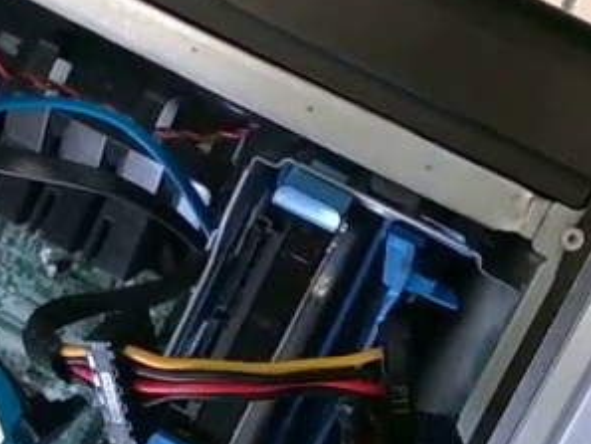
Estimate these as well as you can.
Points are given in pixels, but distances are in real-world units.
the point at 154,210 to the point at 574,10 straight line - 8 inches.
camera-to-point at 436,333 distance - 9 inches.
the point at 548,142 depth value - 6 inches.
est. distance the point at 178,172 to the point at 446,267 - 3 inches.
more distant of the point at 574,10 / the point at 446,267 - The point at 574,10.
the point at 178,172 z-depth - 9 inches.
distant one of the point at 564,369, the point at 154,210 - The point at 564,369.
